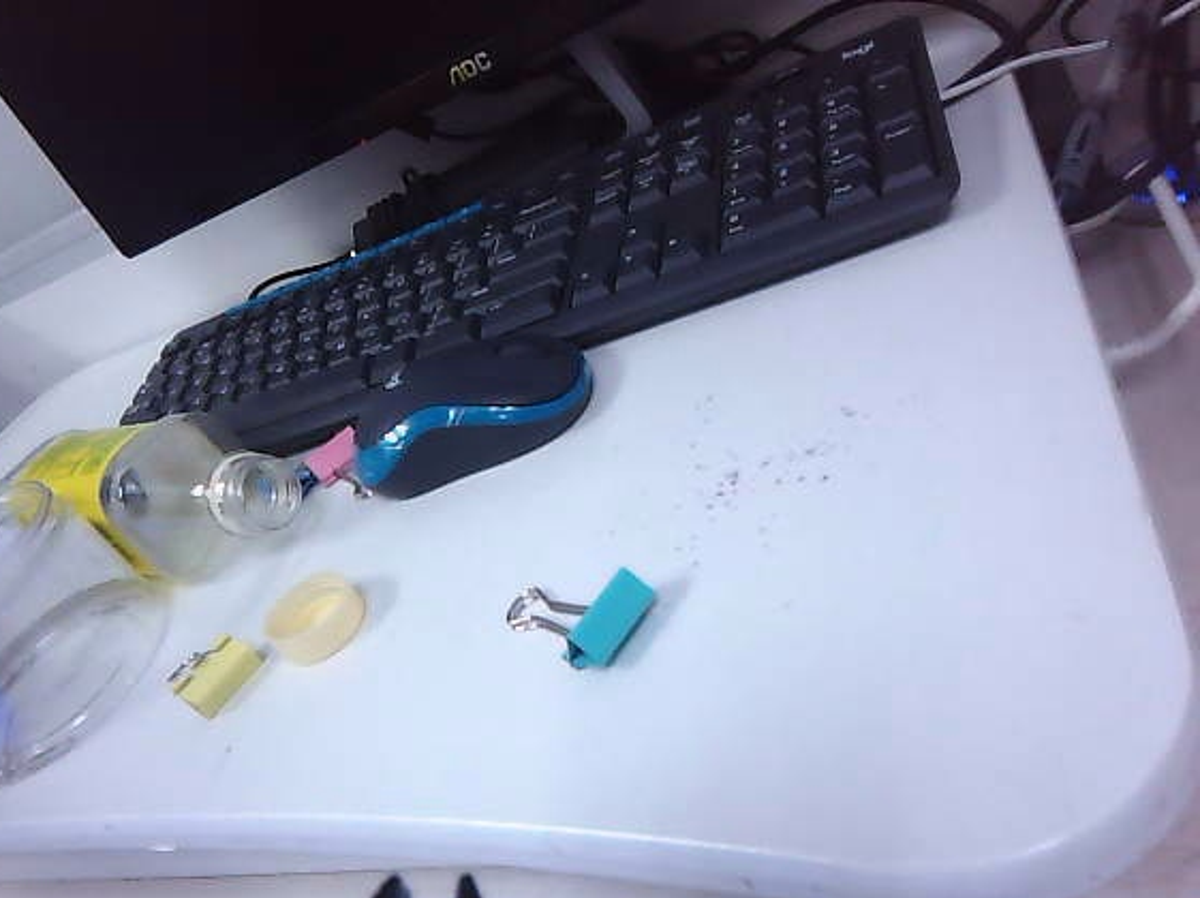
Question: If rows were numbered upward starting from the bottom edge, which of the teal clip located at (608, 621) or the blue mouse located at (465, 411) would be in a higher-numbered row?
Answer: the blue mouse

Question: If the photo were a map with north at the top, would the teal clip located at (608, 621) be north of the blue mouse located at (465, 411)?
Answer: no

